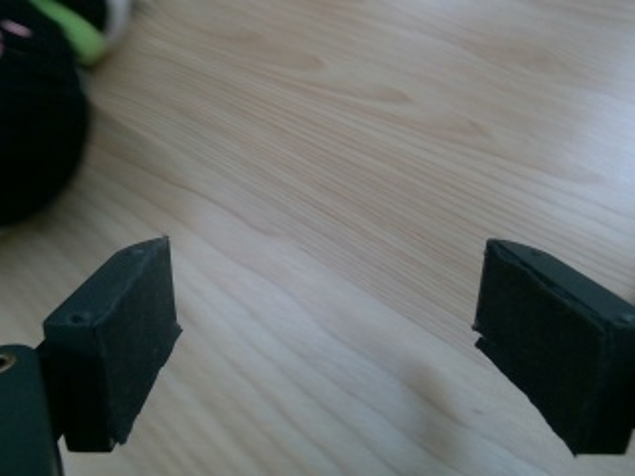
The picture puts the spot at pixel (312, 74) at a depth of 21 centimeters.
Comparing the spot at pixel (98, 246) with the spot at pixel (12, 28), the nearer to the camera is the spot at pixel (12, 28).
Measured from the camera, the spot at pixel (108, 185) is 18 centimeters away.
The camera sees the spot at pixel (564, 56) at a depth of 22 centimeters.
